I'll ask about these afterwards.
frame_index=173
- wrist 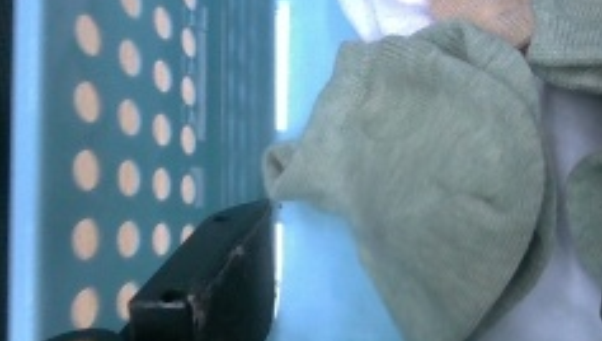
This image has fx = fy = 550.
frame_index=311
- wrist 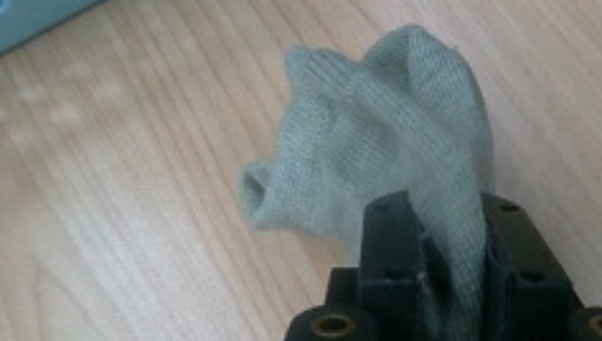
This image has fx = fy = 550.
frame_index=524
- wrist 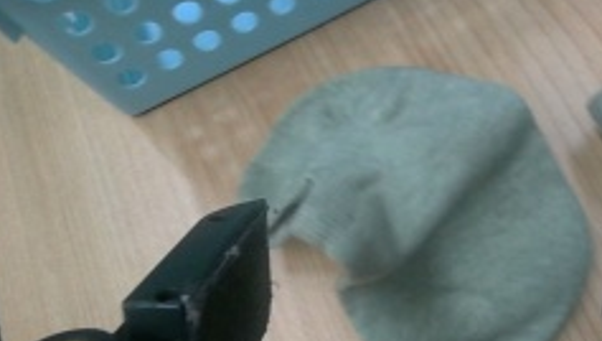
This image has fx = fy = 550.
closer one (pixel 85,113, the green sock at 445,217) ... The green sock at 445,217
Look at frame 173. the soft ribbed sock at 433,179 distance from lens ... 12.2cm
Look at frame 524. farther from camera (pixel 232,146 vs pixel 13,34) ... Pixel 232,146
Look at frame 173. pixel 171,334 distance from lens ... 7.1cm
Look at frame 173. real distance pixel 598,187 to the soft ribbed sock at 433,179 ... 4.6cm
